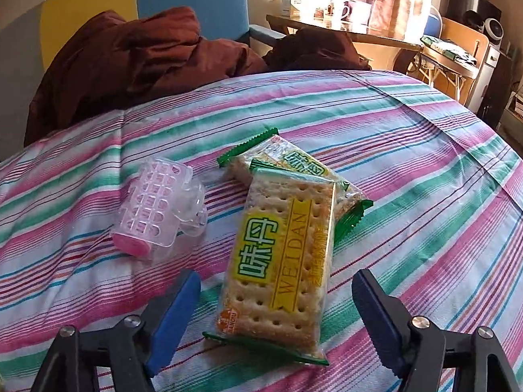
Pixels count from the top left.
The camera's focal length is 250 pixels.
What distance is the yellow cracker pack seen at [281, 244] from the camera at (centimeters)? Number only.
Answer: 11.8
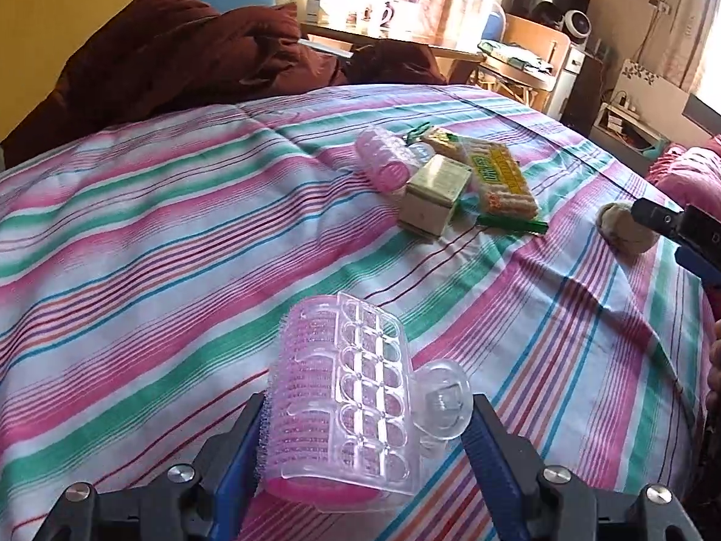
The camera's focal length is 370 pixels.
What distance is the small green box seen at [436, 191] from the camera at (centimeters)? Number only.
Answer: 21.3
